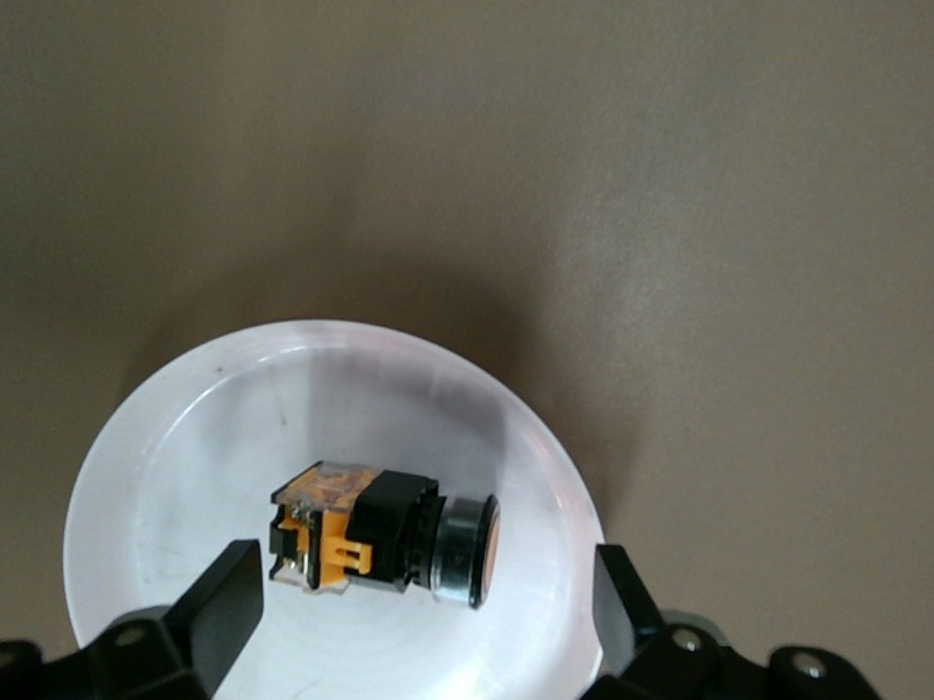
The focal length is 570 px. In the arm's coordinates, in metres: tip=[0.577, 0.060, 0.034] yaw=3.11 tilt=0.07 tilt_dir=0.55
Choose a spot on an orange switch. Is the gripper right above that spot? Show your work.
Orange switch: pixel (383, 530)
Going straight down, the gripper lands at: (434, 552)
Error right in the picture ≈ -0.015 m
Error up in the picture ≈ 0.007 m
Picture right, in the arm's axes = (cos(yaw), sin(yaw)) = (cos(3.11), sin(3.11)) = (-1.000, 0.032)
Picture up, in the arm's axes = (-sin(yaw), cos(yaw)) = (-0.032, -1.000)
Move = error right · picture right + error up · picture up = -0.015 · (-1.000, 0.032) + 0.007 · (-0.032, -1.000) = (0.015, -0.007) m
Goal = tip + move = (0.577, 0.060) + (0.015, -0.007) = (0.592, 0.053) m
Distance to move = √(0.015² + (-0.007)²) = 0.017 m
Lined up (within 0.02 m)? 0.017 < 0.02, so yes
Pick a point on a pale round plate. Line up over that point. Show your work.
Pale round plate: pixel (175, 438)
Going straight down, the gripper lands at: (434, 552)
Error right in the picture ≈ -0.095 m
Error up in the picture ≈ 0.025 m
Picture right, in the arm's axes = (cos(yaw), sin(yaw)) = (cos(3.11), sin(3.11)) = (-1.000, 0.032)
Picture up, in the arm's axes = (-sin(yaw), cos(yaw)) = (-0.032, -1.000)
Move = error right · picture right + error up · picture up = -0.095 · (-1.000, 0.032) + 0.025 · (-0.032, -1.000) = (0.094, -0.028) m
Goal = tip + move = (0.577, 0.060) + (0.094, -0.028) = (0.671, 0.032) m
Distance to move = √(0.094² + (-0.028)²) = 0.098 m
Already lined up (within 0.02 m)? 0.098 ≥ 0.02, so no
